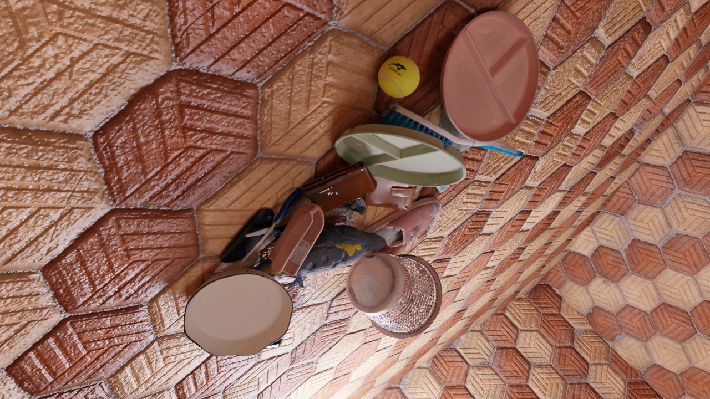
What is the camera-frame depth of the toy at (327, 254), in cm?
106.4
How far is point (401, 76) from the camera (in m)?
0.774
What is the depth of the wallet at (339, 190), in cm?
94.6
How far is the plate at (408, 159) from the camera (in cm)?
87.1
